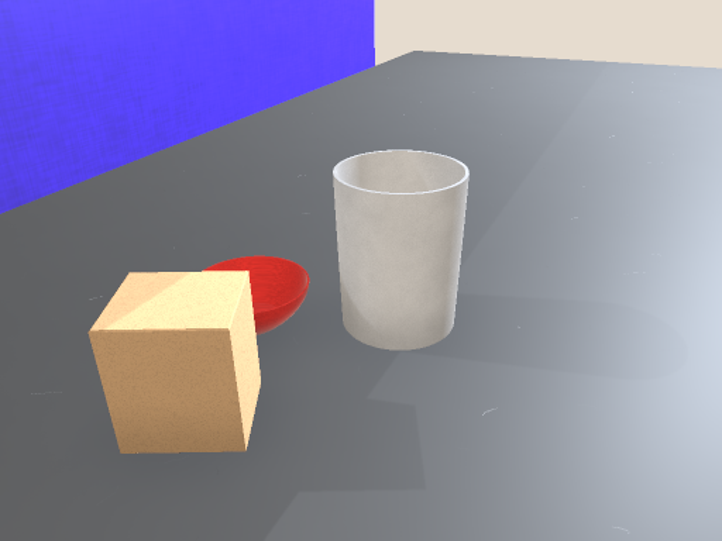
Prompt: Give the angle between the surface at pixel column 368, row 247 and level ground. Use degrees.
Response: 88 deg

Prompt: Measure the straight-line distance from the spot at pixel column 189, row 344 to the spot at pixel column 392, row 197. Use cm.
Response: 14.4 cm

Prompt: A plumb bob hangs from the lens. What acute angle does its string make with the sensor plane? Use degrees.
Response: 28 deg

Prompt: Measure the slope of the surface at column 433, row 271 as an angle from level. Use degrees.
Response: 88 deg

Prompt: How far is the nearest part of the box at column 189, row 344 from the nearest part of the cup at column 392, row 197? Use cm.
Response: 7.4 cm

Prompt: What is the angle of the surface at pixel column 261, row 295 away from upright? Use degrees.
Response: 49 deg

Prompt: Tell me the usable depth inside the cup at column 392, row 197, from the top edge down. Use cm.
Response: 10.7 cm

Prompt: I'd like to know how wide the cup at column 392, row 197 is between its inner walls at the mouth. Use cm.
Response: 8.4 cm

